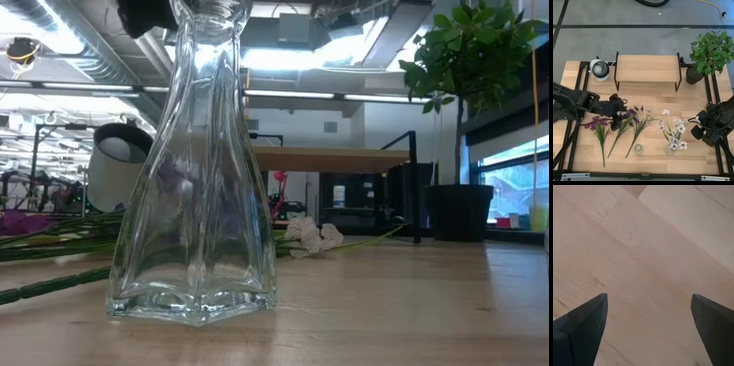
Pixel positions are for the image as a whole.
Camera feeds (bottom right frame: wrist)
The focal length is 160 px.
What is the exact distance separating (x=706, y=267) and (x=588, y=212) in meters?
0.135

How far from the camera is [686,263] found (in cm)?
16.6

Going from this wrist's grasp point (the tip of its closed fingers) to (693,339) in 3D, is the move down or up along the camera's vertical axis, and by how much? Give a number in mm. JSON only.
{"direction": "down", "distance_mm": 46}

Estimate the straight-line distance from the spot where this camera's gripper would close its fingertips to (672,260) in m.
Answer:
0.070

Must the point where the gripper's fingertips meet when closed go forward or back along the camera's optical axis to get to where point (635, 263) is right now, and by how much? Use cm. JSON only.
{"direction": "forward", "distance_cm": 5.8}

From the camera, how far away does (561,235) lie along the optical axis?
0.171 meters

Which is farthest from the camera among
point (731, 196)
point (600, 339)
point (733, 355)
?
point (731, 196)

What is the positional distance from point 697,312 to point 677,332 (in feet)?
0.257

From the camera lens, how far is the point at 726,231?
16.3 cm

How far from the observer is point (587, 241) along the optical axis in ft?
0.558

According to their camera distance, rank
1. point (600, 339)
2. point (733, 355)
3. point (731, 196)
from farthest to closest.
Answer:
point (731, 196) > point (600, 339) > point (733, 355)

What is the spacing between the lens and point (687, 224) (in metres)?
0.165

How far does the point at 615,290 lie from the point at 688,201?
0.382 feet

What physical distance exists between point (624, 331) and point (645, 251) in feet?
0.283

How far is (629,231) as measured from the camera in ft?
0.550

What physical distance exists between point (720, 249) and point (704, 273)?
0.092ft

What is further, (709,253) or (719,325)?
(709,253)

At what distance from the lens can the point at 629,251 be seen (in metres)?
0.168

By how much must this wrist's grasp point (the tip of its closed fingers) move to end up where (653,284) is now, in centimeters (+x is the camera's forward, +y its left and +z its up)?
(5.8, -0.6, 0.9)

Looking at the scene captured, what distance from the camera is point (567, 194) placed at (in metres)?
0.170

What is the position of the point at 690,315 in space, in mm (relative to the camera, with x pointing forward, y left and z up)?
(167, -47, -40)

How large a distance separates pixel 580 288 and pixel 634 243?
75 mm

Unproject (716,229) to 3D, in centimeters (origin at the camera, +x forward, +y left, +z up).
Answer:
(16.4, -7.2, 4.5)

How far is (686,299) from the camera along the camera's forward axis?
166mm

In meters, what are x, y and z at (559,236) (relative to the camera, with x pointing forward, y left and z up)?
(0.171, 0.091, 0.043)

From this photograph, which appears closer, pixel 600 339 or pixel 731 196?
pixel 600 339

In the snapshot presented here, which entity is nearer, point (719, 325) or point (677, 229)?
point (719, 325)
